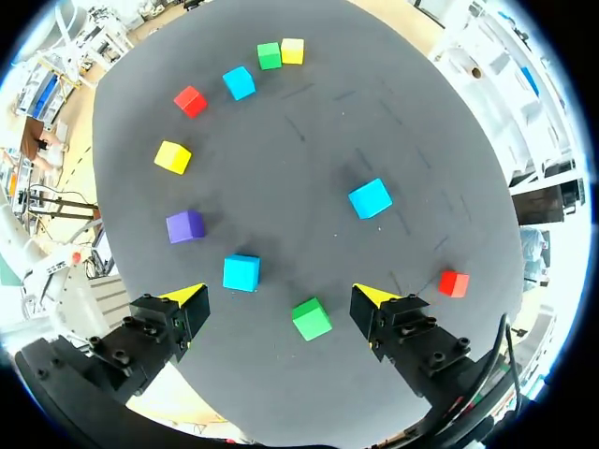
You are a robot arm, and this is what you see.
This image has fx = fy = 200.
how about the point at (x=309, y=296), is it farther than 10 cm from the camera Yes.
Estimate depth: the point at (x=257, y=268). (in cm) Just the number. 19.7
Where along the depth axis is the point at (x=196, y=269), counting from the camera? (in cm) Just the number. 21.3
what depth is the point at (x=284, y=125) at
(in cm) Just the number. 21.9
